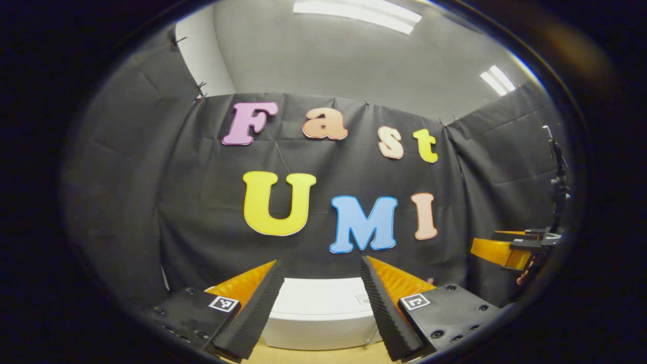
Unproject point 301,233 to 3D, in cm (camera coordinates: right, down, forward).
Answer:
(-9.8, 26.7, 72.6)

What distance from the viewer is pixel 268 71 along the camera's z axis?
165.2 cm

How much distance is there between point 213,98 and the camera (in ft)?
2.770

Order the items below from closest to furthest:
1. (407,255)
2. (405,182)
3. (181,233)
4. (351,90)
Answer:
(181,233) → (407,255) → (405,182) → (351,90)

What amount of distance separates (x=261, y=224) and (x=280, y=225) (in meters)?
0.087

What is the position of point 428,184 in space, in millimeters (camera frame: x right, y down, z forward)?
(668, 13, 922)

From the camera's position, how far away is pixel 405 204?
856 millimetres

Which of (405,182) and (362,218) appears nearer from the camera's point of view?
(362,218)

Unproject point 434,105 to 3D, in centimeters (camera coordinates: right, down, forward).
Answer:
(163.9, -128.8, 183.4)

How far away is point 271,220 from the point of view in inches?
28.02

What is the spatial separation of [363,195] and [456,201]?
70.7 centimetres

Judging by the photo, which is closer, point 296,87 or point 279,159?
point 279,159

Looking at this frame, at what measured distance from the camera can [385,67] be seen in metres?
1.478

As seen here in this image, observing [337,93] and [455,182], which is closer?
[455,182]

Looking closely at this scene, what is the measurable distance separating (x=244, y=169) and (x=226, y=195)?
6.67 inches

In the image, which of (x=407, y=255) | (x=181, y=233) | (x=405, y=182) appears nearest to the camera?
(x=181, y=233)

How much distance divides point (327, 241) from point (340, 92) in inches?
84.67

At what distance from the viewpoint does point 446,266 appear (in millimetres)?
714

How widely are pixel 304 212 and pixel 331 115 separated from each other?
649 millimetres

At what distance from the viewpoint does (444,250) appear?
76.0 cm

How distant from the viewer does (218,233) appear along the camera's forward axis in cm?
62.0

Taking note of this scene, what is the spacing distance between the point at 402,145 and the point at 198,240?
4.247 ft

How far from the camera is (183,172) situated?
0.647 m
